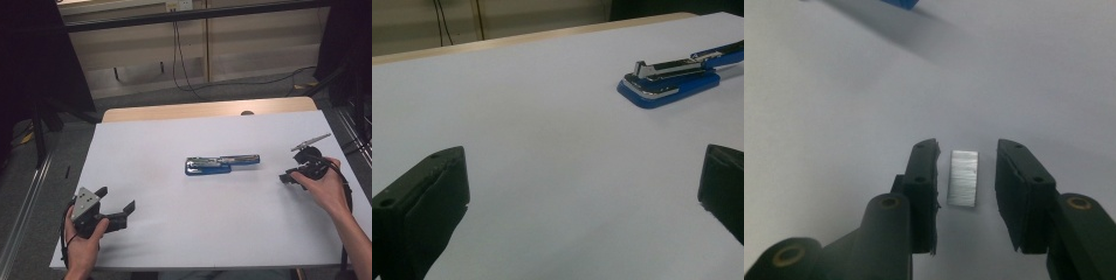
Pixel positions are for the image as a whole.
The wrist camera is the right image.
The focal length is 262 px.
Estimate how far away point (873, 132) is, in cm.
13.4
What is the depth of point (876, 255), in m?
0.053
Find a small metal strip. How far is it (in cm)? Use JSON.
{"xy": [963, 178], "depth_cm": 11.4}
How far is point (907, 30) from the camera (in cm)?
14.6
